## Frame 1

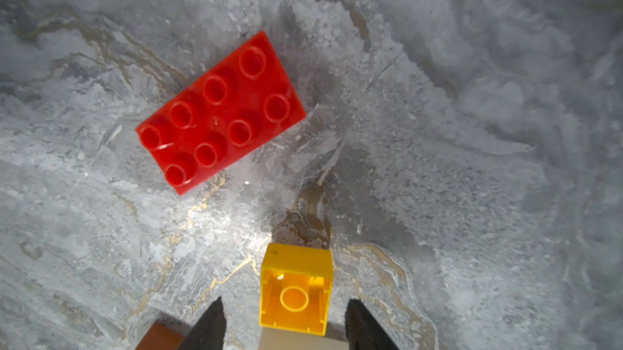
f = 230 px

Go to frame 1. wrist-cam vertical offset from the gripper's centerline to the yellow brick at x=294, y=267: 11 mm up
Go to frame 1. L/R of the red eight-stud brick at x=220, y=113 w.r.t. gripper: left
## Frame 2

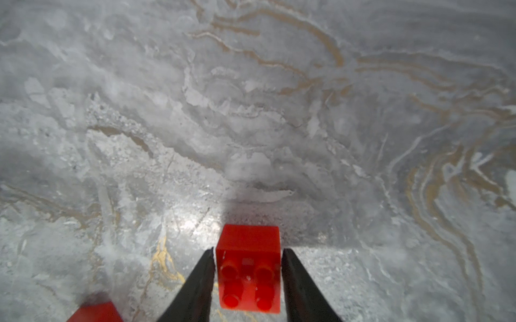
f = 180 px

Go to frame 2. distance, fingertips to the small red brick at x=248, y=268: 11 mm
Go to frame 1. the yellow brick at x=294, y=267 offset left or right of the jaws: 2 mm to the right
